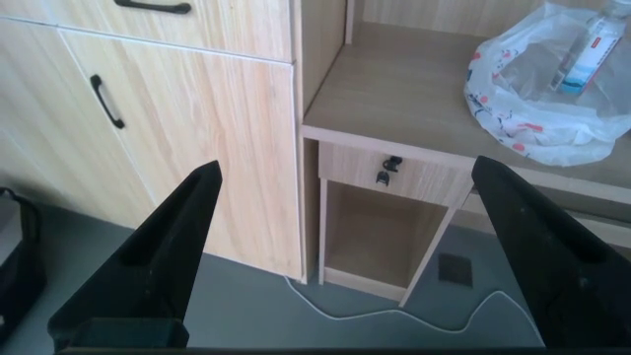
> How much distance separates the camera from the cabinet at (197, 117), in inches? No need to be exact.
Looks like 25 inches.
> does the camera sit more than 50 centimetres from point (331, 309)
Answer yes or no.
Yes.
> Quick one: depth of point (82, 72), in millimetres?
It's 628 millimetres away.
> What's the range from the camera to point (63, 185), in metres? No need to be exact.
Around 1.02 metres.
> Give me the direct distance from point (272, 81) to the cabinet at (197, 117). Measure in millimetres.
That's roughly 196 millimetres.
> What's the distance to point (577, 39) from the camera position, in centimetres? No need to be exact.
I'd estimate 54 centimetres.
